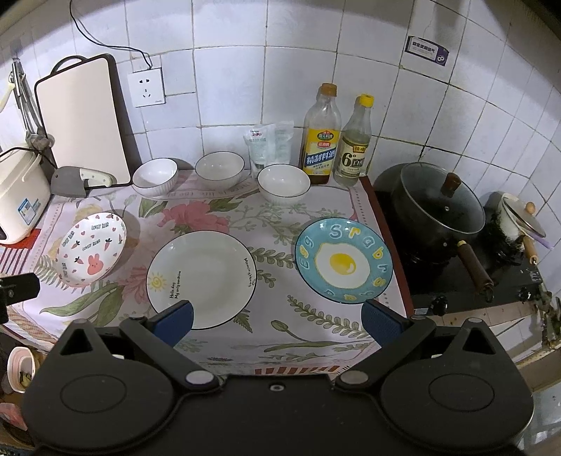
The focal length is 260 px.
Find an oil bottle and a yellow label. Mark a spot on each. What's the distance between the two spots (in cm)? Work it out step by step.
Oil bottle: pixel (322, 121), depth ≈ 52.3 cm
Yellow label: pixel (320, 146), depth ≈ 56.6 cm
Offset across the image ≈ 4.5 cm
Depth offset = 56.6 - 52.3 = 4.3 cm
Straight-line distance = √(offset across the image² + depth offset²) = √(4.5² + 4.3²) = 6.2 cm
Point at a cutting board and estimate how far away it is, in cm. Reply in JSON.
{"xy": [74, 97], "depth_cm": 42.1}
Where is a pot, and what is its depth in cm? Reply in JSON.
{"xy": [439, 211], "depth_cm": 53.1}
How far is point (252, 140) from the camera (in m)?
0.577
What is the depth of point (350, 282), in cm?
48.1
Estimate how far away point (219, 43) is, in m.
0.415
